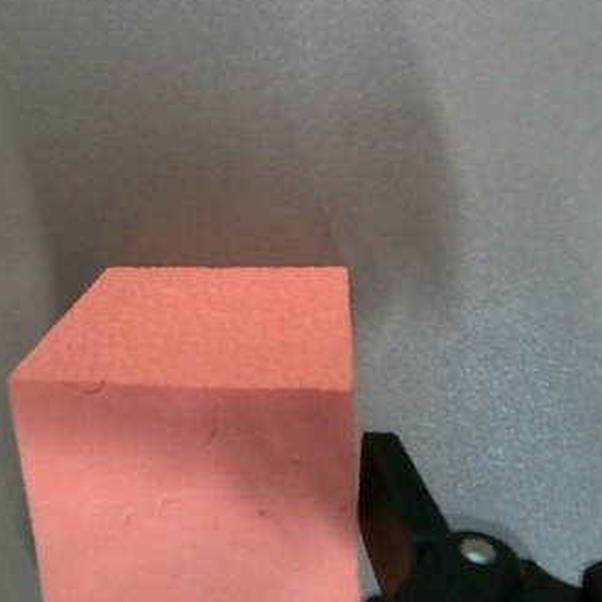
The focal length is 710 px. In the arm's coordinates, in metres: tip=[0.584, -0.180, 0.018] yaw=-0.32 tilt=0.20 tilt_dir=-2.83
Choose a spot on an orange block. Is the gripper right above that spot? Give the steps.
Orange block: pixel (186, 402)
Going straight down, the gripper lands at: (157, 469)
Gap right in the picture ≈ 0.015 m
Gap up in the picture ≈ 0.038 m
Picture right, in the arm's axes = (cos(yaw), sin(yaw)) = (cos(-0.32), sin(-0.32)) = (0.949, -0.315)
Picture up, in the arm's axes = (-sin(yaw), cos(yaw)) = (0.315, 0.949)
Move = gap right × picture right + gap up × picture up = 0.015 × (0.949, -0.315) + 0.038 × (0.315, 0.949) = (0.026, 0.031) m
Target = tip + move = (0.584, -0.180) + (0.026, 0.031) = (0.610, -0.149) m
Distance to move = √(0.026² + 0.031²) = 0.040 m
Lined up (within 0.02 m)? 0.040 ≥ 0.02, so no
